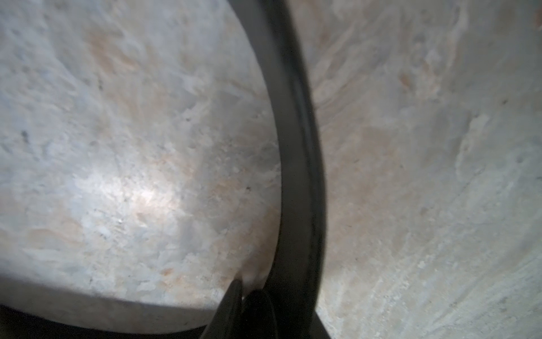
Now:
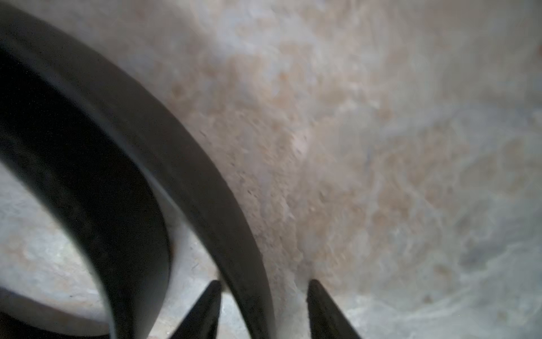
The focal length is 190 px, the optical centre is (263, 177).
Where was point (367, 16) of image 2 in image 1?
out of view
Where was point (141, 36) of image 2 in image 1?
out of view
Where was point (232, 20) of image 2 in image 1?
out of view
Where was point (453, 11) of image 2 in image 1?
out of view
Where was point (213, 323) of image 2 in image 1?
on the gripper
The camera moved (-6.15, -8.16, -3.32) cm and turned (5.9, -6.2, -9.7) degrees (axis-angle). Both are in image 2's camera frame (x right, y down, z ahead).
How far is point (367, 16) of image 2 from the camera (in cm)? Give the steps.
Match in image 1: out of view, so can't triangulate
Depth by eye ≈ 6.7 cm
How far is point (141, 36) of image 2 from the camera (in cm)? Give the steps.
Match in image 1: out of view, so can't triangulate
Depth by eye ≈ 7.1 cm
